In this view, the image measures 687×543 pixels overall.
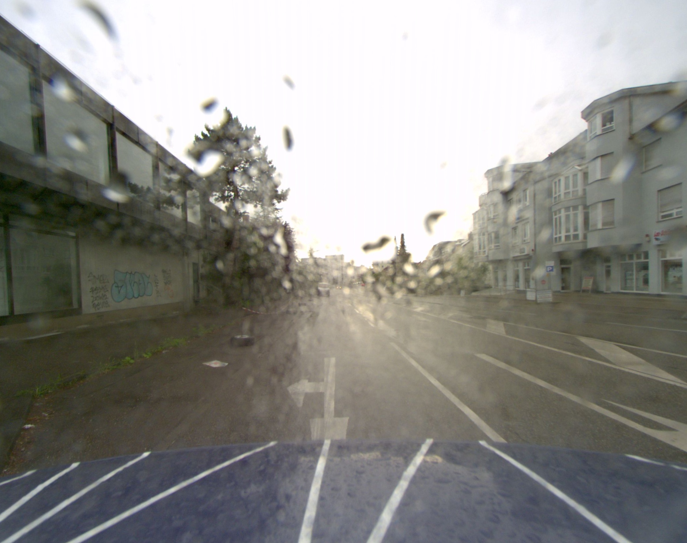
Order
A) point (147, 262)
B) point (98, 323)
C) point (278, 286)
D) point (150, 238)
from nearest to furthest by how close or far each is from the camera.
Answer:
point (98, 323)
point (150, 238)
point (147, 262)
point (278, 286)

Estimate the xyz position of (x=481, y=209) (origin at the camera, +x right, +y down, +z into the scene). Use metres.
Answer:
(14.60, -6.55, 33.52)

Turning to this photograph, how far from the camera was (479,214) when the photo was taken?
33.5 metres

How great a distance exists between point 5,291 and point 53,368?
12.0 feet

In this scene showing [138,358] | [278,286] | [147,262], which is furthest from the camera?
[278,286]

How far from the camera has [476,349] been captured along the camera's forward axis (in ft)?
24.8

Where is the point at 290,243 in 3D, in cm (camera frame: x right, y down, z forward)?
(-546, -275, 3018)

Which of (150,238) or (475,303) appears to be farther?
(475,303)

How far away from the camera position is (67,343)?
753cm

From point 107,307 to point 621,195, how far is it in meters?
27.0

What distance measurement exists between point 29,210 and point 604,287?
2994 centimetres

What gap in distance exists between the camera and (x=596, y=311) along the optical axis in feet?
46.5

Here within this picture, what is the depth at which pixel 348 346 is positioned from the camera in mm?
8182

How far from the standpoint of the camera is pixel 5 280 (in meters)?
7.25

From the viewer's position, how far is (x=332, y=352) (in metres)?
7.50

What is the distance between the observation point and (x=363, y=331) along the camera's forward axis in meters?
10.9

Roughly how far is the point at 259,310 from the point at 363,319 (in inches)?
302

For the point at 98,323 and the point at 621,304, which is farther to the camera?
the point at 621,304

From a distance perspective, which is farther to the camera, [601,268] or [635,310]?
[601,268]

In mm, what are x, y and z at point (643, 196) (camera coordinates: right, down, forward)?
(17273, -4296, 18693)

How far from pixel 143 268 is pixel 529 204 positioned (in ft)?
94.0

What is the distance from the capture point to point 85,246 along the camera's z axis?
9.92m

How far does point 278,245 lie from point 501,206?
72.9ft
